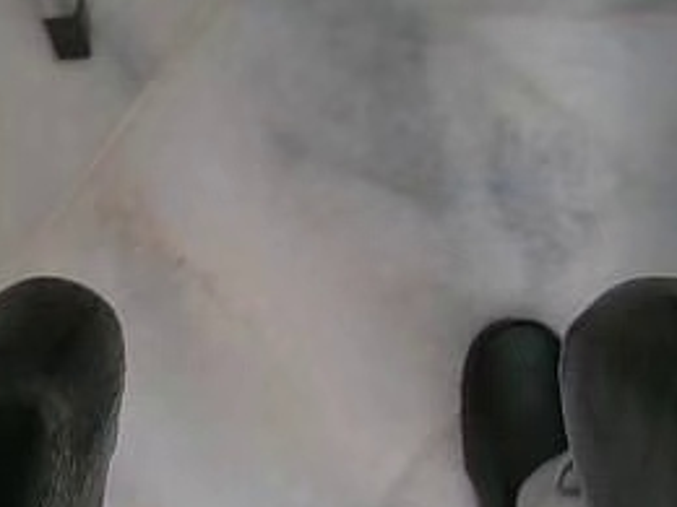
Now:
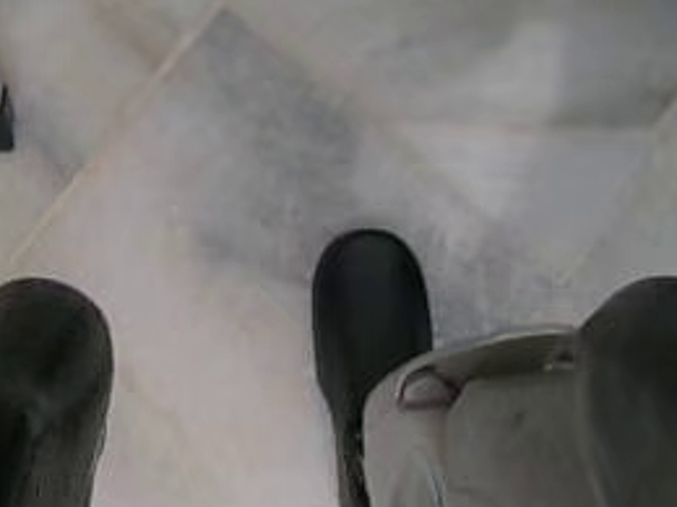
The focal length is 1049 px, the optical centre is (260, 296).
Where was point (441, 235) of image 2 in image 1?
[515, 127]
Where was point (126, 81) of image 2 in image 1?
out of view
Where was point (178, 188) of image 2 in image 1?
[251, 89]
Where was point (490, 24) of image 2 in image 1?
out of view
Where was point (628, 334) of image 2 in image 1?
on the gripper
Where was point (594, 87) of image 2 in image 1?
out of view
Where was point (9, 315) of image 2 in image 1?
on the gripper
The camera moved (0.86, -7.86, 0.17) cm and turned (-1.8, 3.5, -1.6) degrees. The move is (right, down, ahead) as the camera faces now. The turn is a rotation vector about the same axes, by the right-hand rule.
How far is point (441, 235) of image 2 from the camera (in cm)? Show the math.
In image 1: (515, 127)
Lens distortion: small
Corrected for the turn = (515, 127) rotated by (1.8, -3.5, 1.6) degrees = (454, 102)
Disparity in y = 102 - 235 = -133 px
Pixels from centre = 102 - 296 = -194 px
Depth = (focal length * move down - pixels from centre * move ahead) / disparity = (1049 * (-7.86) - (-194) * 0.17) / (-133) = (-8245.14 - (-32.98)) / (-133) = -8212.16 / (-133) = 61.7 cm
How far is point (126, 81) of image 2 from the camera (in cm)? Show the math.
In image 1: out of view, so can't triangulate
Estimated depth: about 59.9 cm
